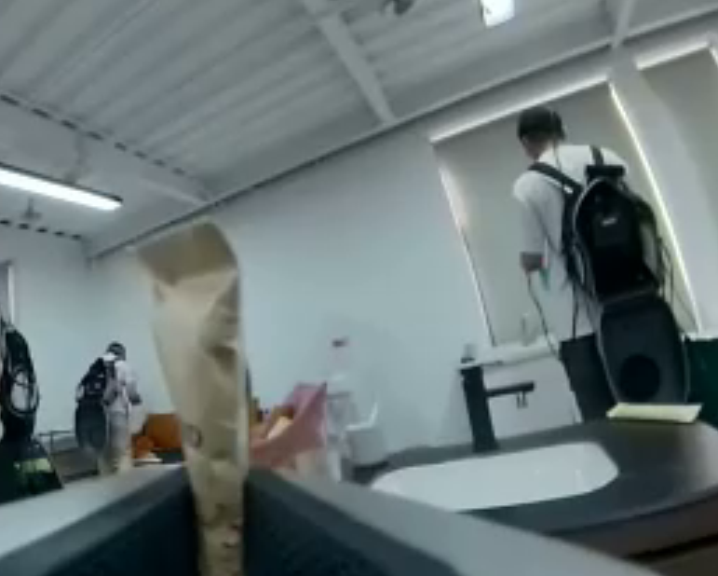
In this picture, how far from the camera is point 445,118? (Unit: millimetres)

Somewhere near 3542mm.

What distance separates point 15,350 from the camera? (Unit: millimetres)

The depth is 1189mm.

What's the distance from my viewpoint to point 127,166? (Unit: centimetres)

Somewhere near 291.0cm.

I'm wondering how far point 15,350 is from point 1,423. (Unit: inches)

Around 10.9in, point to point.

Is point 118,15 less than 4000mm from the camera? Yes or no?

Yes

